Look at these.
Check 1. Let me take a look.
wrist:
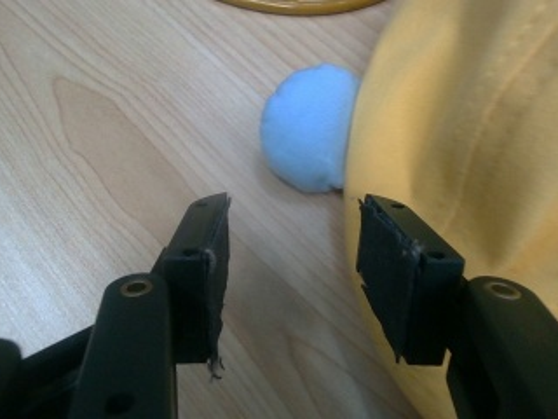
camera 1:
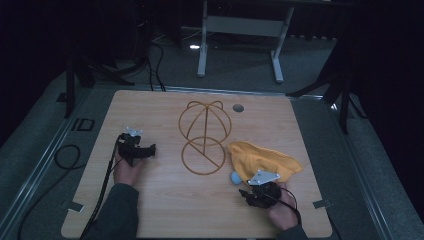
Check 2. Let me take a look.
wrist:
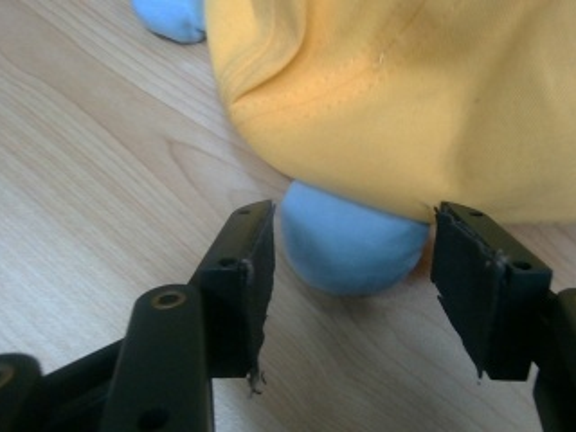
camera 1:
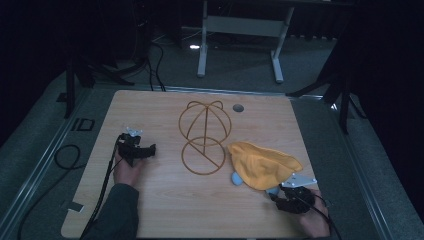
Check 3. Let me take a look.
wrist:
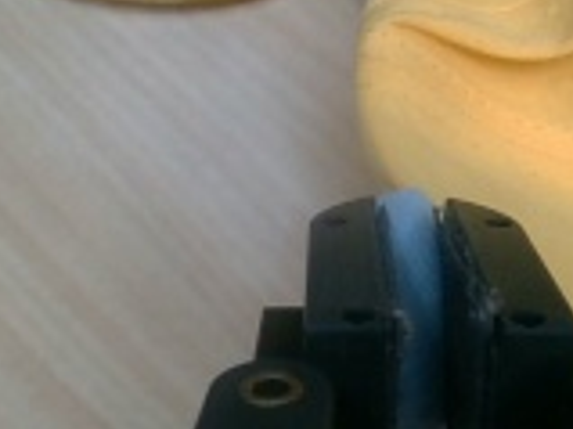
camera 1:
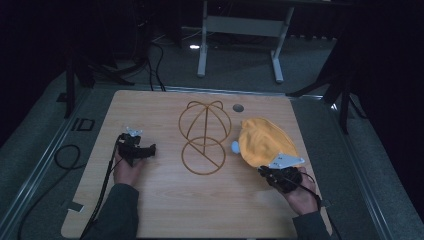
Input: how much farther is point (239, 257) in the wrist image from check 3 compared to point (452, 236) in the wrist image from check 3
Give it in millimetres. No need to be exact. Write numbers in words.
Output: one hundred three millimetres
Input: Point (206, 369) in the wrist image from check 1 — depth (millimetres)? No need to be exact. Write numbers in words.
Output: one hundred nine millimetres
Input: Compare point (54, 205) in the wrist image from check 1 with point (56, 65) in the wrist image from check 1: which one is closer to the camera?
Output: point (54, 205) in the wrist image from check 1
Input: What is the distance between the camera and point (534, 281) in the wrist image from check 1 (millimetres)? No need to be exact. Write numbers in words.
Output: one hundred fourteen millimetres
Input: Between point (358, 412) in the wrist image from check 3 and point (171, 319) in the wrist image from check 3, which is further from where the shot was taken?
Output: point (171, 319) in the wrist image from check 3
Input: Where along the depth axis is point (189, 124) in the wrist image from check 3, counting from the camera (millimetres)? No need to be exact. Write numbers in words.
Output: two hundred seventeen millimetres
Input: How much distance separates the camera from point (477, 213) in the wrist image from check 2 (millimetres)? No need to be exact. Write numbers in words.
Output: eighty-nine millimetres
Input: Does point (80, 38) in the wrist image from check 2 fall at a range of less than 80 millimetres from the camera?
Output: no
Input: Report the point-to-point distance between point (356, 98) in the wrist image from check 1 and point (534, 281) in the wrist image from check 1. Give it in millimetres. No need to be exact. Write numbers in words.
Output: seventy-seven millimetres
